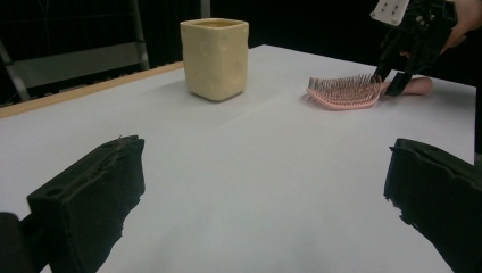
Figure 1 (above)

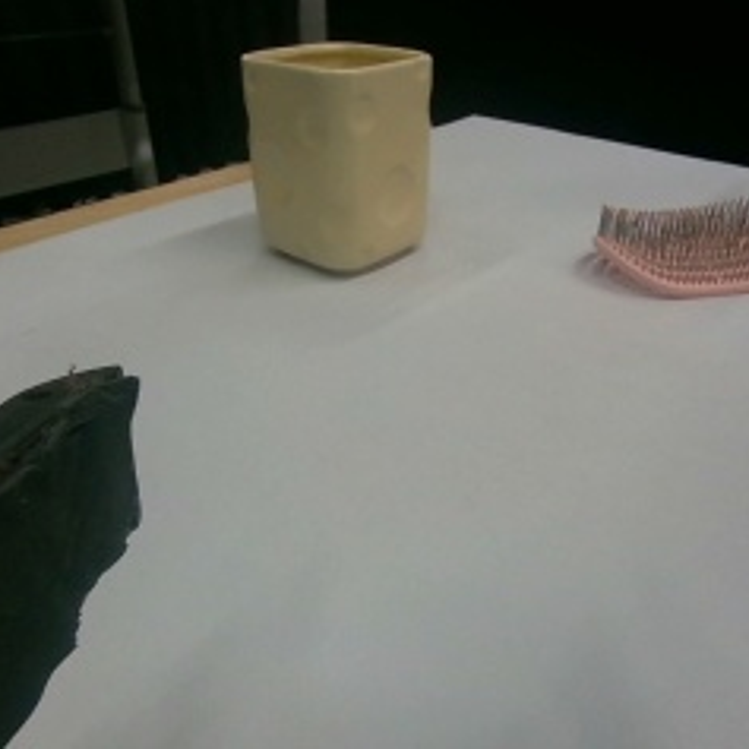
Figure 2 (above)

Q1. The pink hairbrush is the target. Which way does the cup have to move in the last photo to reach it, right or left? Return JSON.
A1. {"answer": "right"}

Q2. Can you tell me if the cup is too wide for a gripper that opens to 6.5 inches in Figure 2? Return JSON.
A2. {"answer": false}

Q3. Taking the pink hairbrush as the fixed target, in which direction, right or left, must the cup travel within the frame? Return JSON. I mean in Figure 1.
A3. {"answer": "right"}

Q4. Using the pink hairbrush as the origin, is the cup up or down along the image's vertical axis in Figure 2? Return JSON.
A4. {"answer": "up"}

